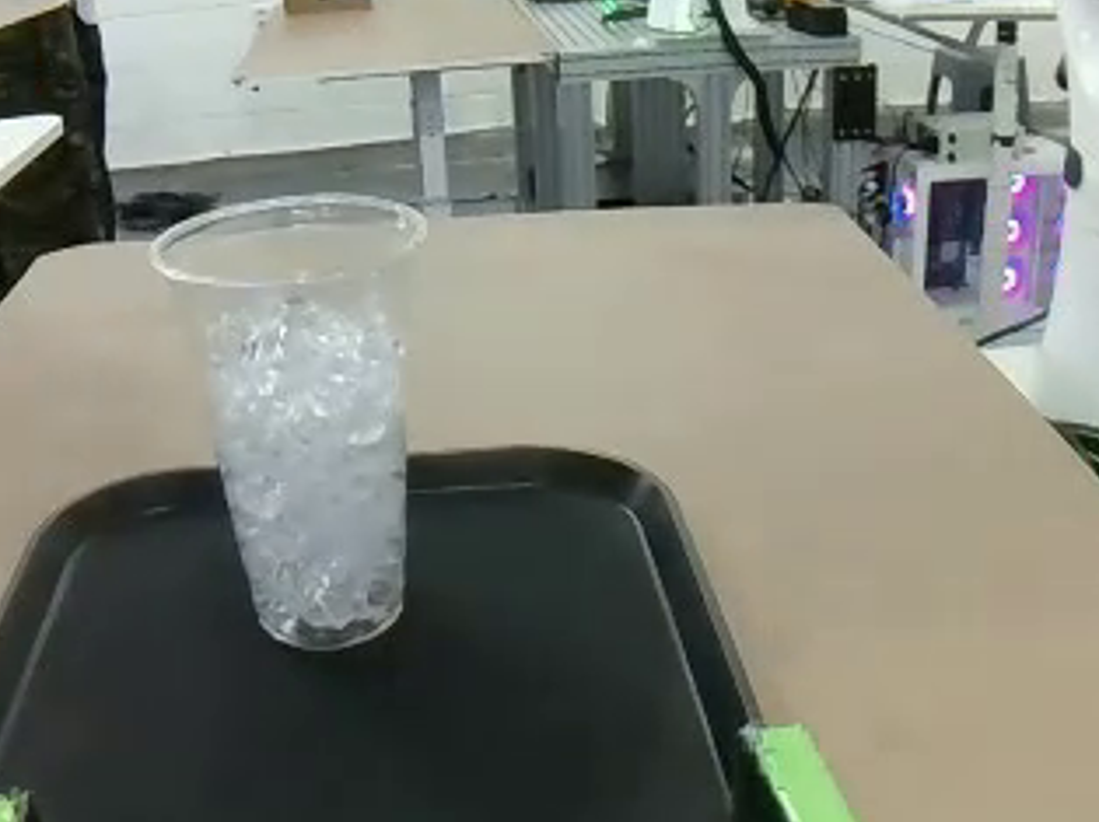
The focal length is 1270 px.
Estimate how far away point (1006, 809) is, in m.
0.344
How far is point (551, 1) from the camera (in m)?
2.757
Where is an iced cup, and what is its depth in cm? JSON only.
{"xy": [309, 424], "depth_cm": 41.0}
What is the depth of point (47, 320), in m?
0.797
